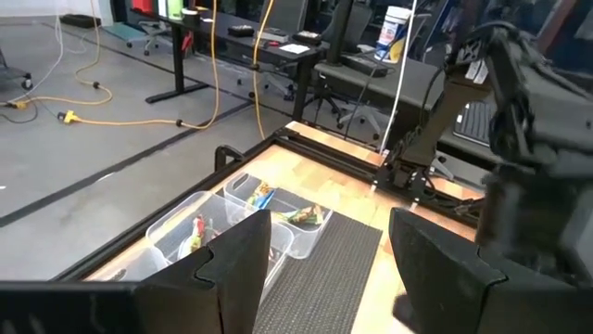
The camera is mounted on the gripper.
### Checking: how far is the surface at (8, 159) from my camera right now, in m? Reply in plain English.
Looks like 1.92 metres.

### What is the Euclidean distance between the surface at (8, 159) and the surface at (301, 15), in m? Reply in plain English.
Estimated: 2.73 metres.

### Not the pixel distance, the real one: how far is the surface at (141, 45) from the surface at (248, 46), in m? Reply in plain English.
Roughly 2.95 metres in a straight line.

